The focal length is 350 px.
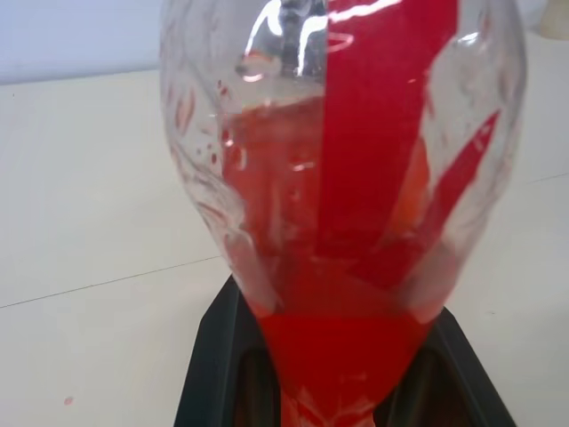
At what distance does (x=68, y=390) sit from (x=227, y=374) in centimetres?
12.0

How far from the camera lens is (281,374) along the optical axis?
0.064 meters

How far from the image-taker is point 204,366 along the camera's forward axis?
0.192 ft

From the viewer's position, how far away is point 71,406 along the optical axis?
134 mm

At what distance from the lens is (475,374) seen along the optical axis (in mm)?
61

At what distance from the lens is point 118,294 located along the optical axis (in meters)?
0.174

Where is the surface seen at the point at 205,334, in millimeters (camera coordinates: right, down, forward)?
(-15, 22, 65)

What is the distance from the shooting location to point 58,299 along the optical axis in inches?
6.81

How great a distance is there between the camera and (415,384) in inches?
2.60

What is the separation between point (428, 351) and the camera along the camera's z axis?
0.065m

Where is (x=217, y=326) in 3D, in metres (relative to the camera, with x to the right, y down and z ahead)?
(-0.013, 0.021, 0.066)

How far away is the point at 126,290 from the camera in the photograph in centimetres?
17.6

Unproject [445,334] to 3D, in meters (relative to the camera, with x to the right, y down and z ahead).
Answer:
(0.031, 0.023, 0.068)
